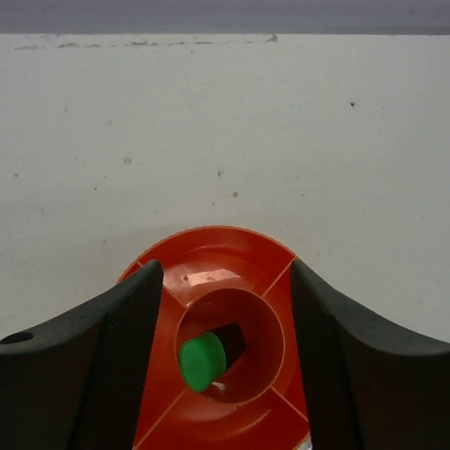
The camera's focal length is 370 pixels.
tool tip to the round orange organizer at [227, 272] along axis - 2.4 inches
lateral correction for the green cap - left by 0.5 inches
